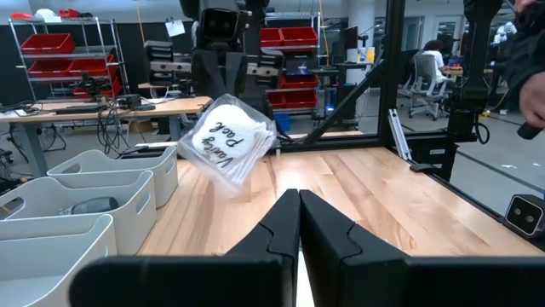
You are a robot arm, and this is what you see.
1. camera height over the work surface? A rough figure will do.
around 247 mm
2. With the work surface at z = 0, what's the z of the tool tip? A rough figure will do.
around 193 mm
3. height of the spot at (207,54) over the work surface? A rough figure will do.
around 259 mm
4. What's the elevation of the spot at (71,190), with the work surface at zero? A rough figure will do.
around 61 mm
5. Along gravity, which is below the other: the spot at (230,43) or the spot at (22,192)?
the spot at (22,192)
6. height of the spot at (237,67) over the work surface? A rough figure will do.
around 242 mm
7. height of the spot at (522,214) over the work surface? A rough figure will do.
around 27 mm
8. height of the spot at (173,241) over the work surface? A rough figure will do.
around 0 mm
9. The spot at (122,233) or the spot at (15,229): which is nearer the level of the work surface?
the spot at (122,233)
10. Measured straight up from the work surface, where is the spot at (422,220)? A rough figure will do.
around 0 mm
